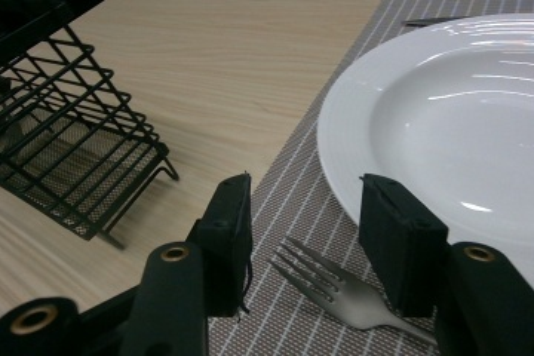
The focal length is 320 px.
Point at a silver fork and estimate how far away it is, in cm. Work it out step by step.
Position in the image: (349, 300)
Endpoints: (341, 321), (365, 283)
Apparent span = √((365 − 341)² + (321 − 283)²) = 45 px
Physical span ≈ 2.2 cm
Distance from the camera = focal length × physical span / apparent span = 320 × 2.2 / 45 = 15.6 cm
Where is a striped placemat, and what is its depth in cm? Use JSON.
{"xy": [287, 328], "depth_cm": 16.4}
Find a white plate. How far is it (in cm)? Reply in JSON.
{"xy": [456, 114], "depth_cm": 22.0}
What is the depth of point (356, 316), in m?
0.155
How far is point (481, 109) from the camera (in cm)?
21.9
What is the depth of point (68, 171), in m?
0.282
